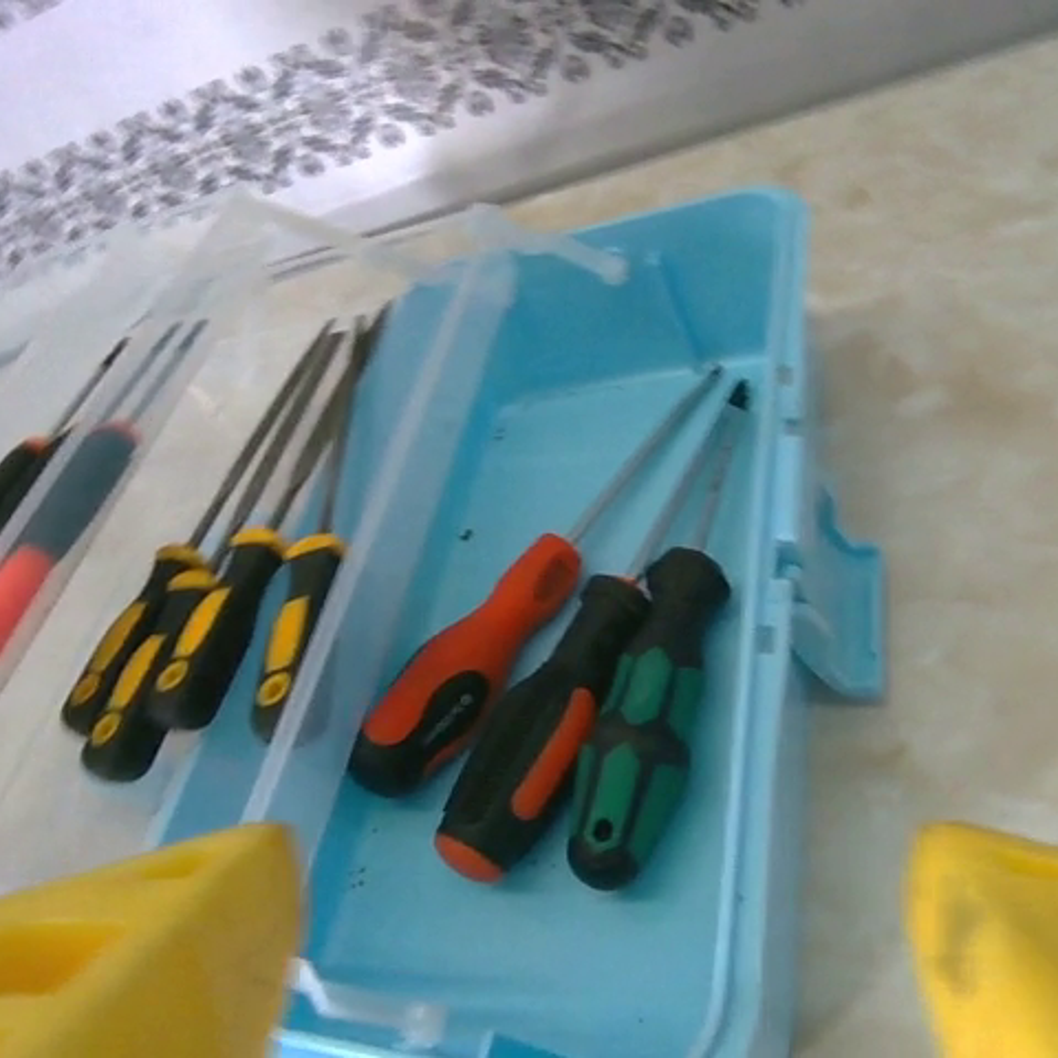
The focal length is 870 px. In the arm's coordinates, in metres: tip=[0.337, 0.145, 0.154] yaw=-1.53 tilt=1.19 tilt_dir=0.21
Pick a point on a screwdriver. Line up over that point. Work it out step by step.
Screwdriver: at (426, 717)
Where the gripper would land: (777, 1011)
Offset right in the picture ≈ -0.106 m
Offset up in the picture ≈ 0.097 m
Picture right, in the arm's axes = (cos(yaw), sin(yaw)) = (cos(-1.53), sin(-1.53)) = (0.041, -0.999)
Picture up, in the arm's axes = (-sin(yaw), cos(yaw)) = (0.999, 0.041)
Move = offset right · picture right + offset up · picture up = -0.106 · (0.041, -0.999) + 0.097 · (0.999, 0.041) = (0.093, 0.110) m
Target = tip + move = (0.337, 0.145) + (0.093, 0.110) = (0.430, 0.255) m
Distance to move = √(0.093² + 0.110²) = 0.144 m
Lined up already (within 0.02 m)? 0.144 ≥ 0.02, so no
